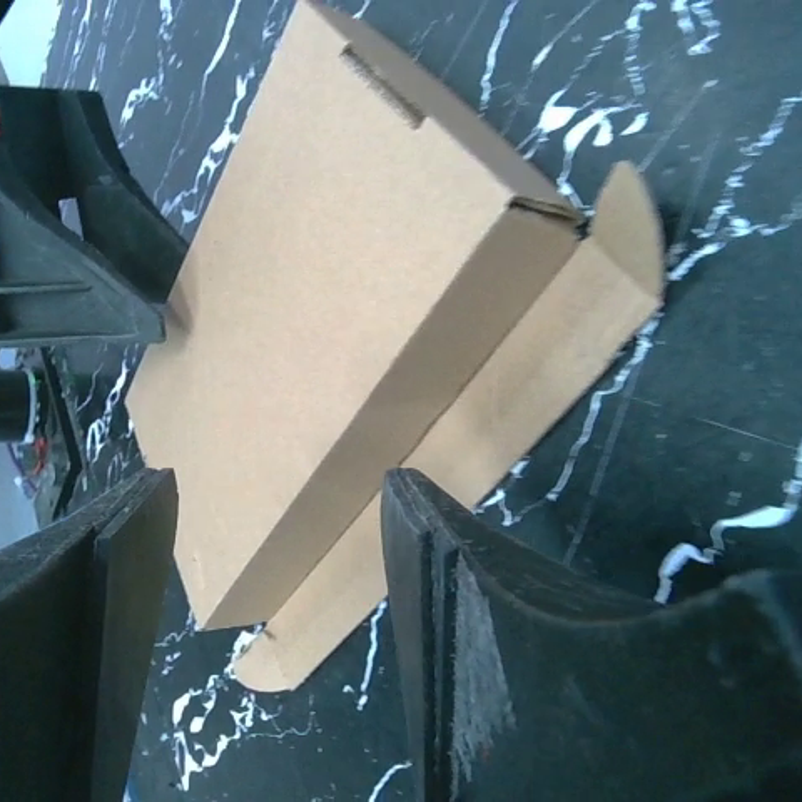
- By how much, and which way, is the cardboard near (378, 243) off to the side of the gripper? Use millimetres. Reply in plain English.
- About 29 millimeters to the right, I think.
- What is the projected distance from the fingertips to the cardboard near (378, 243) along the approach direction? Use millimetres. Reply in plain English.
- Roughly 72 millimeters ahead of the tips.
